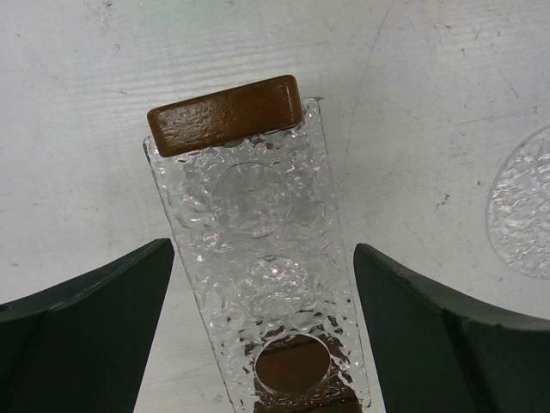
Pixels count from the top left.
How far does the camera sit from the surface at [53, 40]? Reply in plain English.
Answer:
It's 184 mm away.
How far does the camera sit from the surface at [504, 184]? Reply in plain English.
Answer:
It's 228 mm away.
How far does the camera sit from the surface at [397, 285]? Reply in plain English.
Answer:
It's 98 mm away.
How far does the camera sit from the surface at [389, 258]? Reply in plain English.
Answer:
It's 118 mm away.
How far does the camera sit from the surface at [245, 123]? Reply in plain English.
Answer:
It's 132 mm away.
